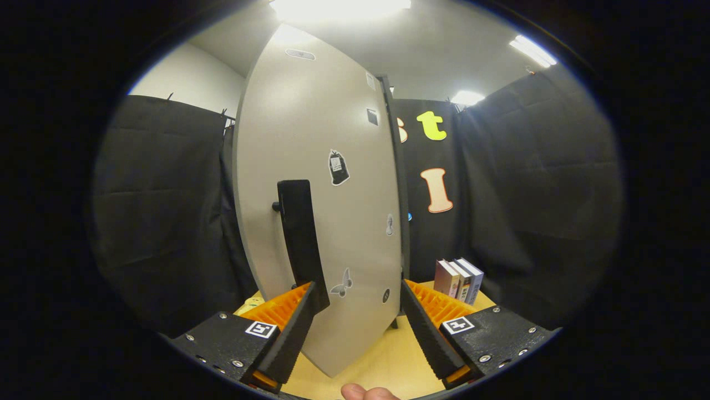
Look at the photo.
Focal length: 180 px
Tell me how far into the scene pixel (371, 103) sits, measured from the camera.
about 12.7 inches
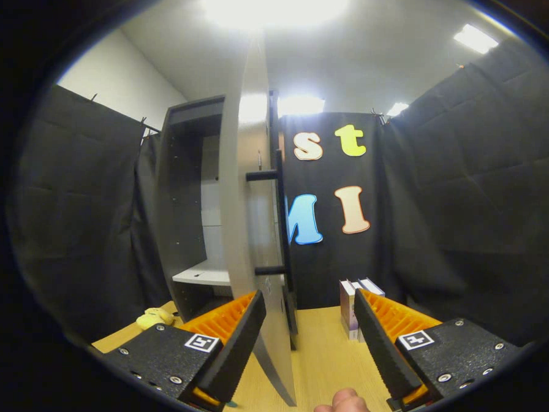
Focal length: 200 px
Tell me how far into the scene the white shelf at pixel (203, 276) sits, measured from the camera.
about 22.3 inches
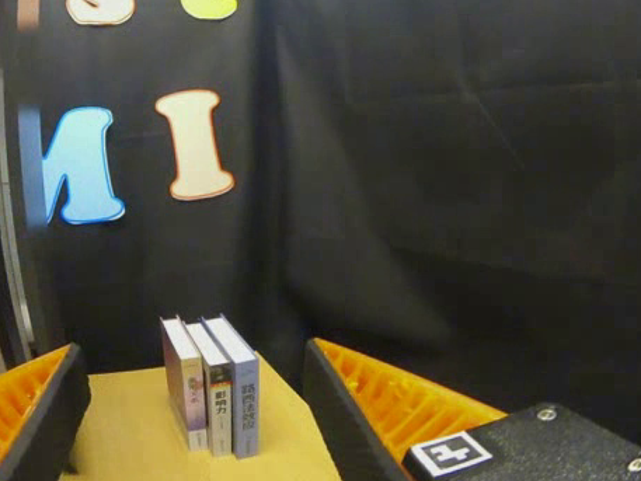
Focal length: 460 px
Tell me how far into the scene pixel (321, 100) sits, measured from the camera.
about 41.2 inches
